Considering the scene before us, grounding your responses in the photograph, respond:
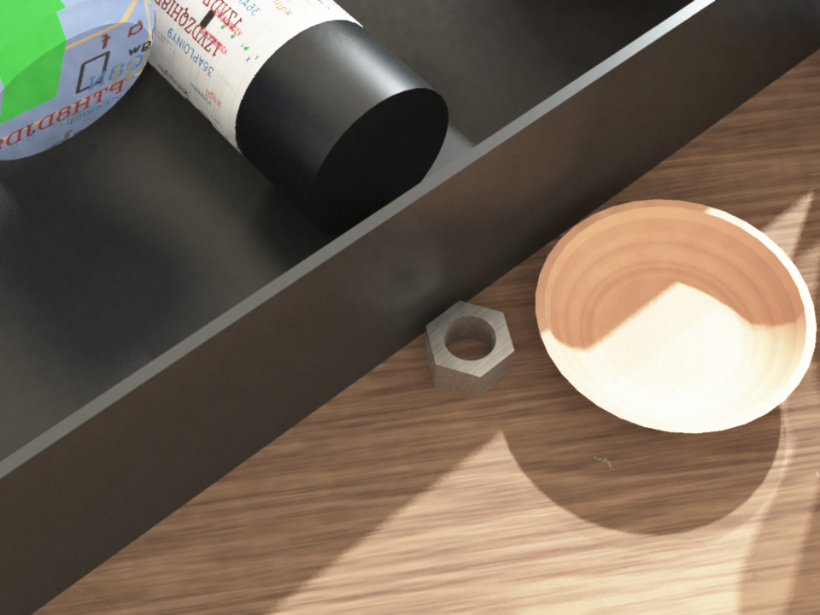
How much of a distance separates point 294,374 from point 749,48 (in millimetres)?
203

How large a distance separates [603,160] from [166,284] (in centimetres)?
15.3

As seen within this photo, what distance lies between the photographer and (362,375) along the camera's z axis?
44.3cm

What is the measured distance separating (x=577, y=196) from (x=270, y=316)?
13.6 cm

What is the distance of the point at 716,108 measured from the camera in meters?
0.50

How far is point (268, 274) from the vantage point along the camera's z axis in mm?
462

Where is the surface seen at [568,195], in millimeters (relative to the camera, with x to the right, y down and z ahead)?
(53, -38, 458)

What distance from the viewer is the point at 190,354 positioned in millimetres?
362

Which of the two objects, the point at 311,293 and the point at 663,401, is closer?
the point at 311,293

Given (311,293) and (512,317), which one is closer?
(311,293)

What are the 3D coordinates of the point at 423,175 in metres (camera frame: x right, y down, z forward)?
(0.005, -0.046, 0.475)

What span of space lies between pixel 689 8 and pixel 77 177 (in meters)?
0.22

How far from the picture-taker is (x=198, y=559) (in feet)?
1.34

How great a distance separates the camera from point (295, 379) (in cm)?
41.3

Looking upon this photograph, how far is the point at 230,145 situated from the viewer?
494 mm

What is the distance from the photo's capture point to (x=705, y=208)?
0.46m

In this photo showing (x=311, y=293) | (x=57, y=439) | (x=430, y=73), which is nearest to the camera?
(x=57, y=439)

